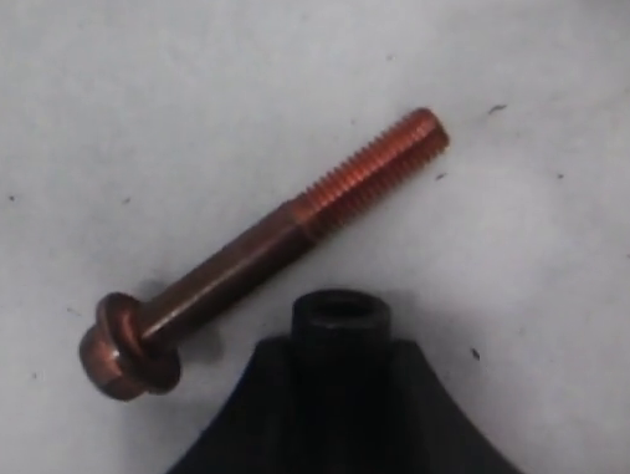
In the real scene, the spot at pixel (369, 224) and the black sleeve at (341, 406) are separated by 3.2 cm, point to point.
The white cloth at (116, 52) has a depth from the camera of 10.4 cm.
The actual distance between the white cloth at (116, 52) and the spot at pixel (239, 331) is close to 5.5 cm.
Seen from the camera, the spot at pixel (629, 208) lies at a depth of 10.7 cm.
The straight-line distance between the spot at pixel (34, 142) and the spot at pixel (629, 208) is 10.6 cm.
